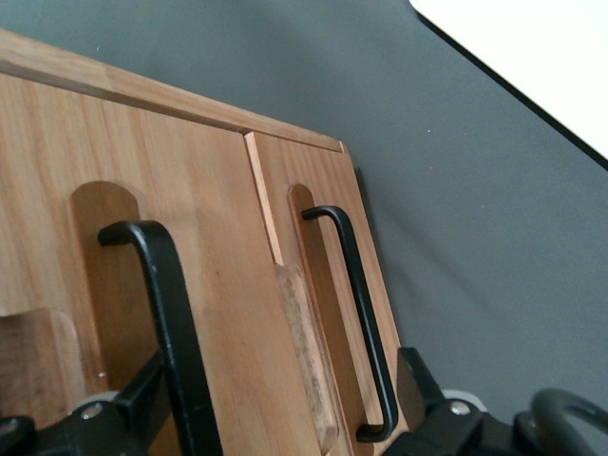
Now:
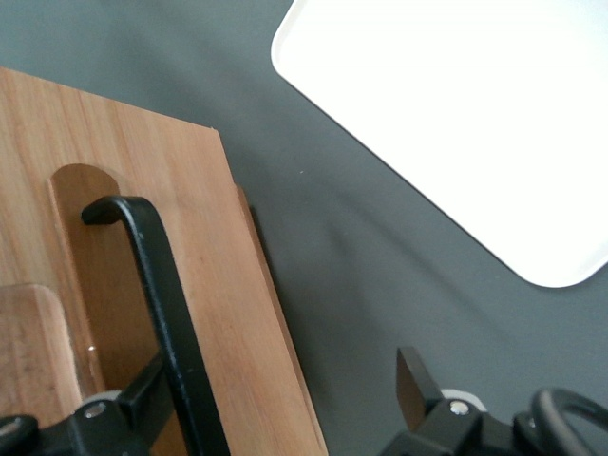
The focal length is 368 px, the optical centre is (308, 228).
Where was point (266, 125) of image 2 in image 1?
[387, 75]
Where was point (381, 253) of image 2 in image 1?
[531, 234]
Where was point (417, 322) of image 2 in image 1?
[573, 320]
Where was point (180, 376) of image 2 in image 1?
on the gripper
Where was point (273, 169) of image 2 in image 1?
[391, 127]
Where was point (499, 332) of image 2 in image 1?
out of view
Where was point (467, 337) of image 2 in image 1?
out of view
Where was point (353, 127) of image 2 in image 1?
[511, 78]
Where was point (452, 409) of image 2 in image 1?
on the gripper
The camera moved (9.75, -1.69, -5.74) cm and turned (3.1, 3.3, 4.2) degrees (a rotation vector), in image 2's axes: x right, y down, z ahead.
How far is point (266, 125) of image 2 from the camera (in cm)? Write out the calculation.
Match in image 1: (387, 75)
Lens distortion: small
Corrected for the turn = (387, 75) rotated by (-3.1, -3.3, -4.2) degrees = (353, 95)
Parallax in x = 353 - 266 = 87 px
Pixels from centre = 353 - 308 = 45 px
Depth = (focal length * move right - pixels from centre * move ahead) / parallax = (368 * 9.75 - 45 * (-5.74)) / 87 = (3588 - (-258.3)) / 87 = 3846.3 / 87 = 44.2 cm
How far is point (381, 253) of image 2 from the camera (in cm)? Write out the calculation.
Match in image 1: (531, 234)
Lens distortion: small
Corrected for the turn = (531, 234) rotated by (-3.1, -3.3, -4.2) degrees = (504, 238)
Parallax in x = 504 - 381 = 123 px
Pixels from centre = 504 - 308 = 196 px
Depth = (focal length * move right - pixels from centre * move ahead) / parallax = (368 * 9.75 - 196 * (-5.74)) / 123 = (3588 - (-1125.04)) / 123 = 4713.04 / 123 = 38.3 cm
